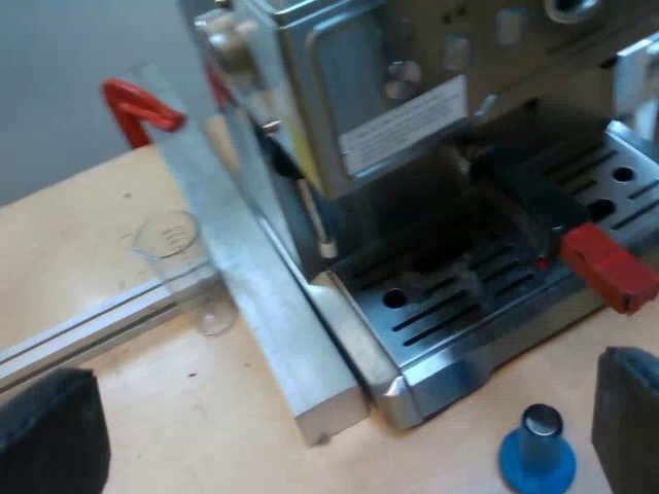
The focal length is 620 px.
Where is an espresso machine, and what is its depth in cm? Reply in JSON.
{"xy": [391, 93], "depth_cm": 28.8}
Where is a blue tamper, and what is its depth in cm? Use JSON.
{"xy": [538, 453], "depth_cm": 39.0}
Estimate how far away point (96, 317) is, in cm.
56.6
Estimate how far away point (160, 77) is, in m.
0.746
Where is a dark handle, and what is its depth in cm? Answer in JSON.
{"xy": [520, 190], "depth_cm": 33.4}
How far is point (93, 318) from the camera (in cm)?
56.5
